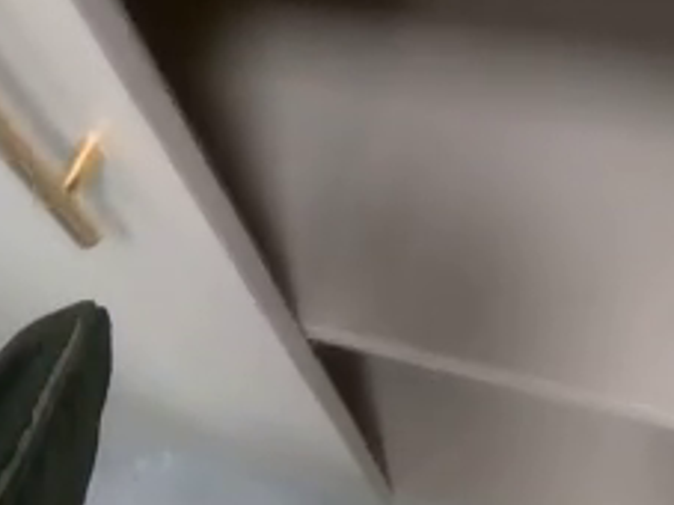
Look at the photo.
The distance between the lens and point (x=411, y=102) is 557 millimeters.
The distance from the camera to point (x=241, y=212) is 565 millimeters.
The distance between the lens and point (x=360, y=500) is 823 millimeters.
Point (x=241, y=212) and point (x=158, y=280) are 77 millimeters apart.
